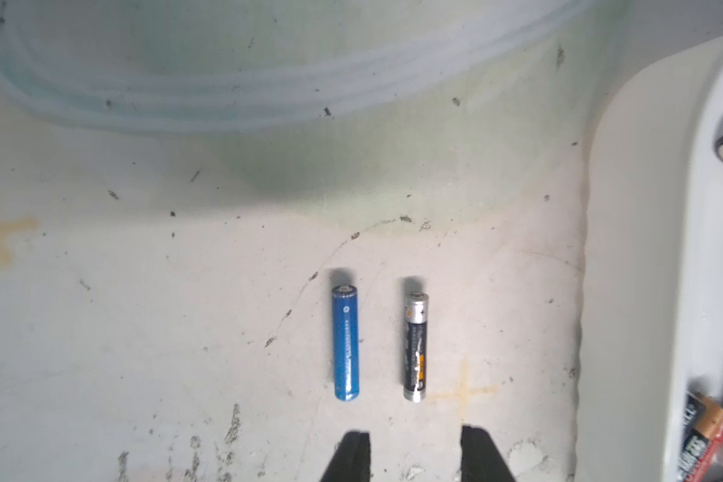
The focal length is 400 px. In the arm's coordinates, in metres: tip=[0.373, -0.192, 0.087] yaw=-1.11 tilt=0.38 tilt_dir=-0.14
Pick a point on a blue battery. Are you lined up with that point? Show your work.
Blue battery: pixel (346, 344)
Where the gripper would land: (378, 304)
Gap right in the picture ~ -0.013 m
Gap up in the picture ~ -0.011 m
Picture right, in the arm's axes = (cos(yaw), sin(yaw)) = (cos(-1.11), sin(-1.11)) = (0.445, -0.896)
Picture up, in the arm's axes = (-sin(yaw), cos(yaw)) = (0.896, 0.445)
Move = gap right * picture right + gap up * picture up = -0.013 * (0.445, -0.896) + (-0.011) * (0.896, 0.445) = (-0.016, 0.007) m
Goal = tip + move = (0.373, -0.192) + (-0.016, 0.007) = (0.357, -0.185) m
Distance to move = sqrt((-0.016)**2 + 0.007**2) = 0.017 m
Lined up (within 0.02 m)? 0.017 < 0.02, so yes
